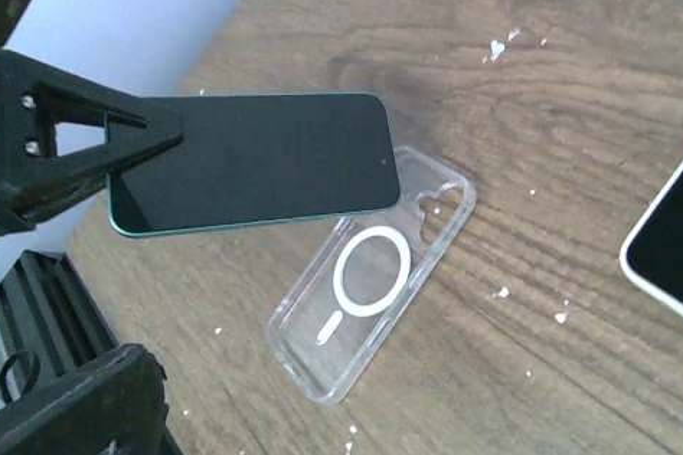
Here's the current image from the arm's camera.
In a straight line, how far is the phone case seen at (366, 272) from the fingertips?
About 9.8 inches.
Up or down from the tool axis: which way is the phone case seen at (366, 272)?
Down.
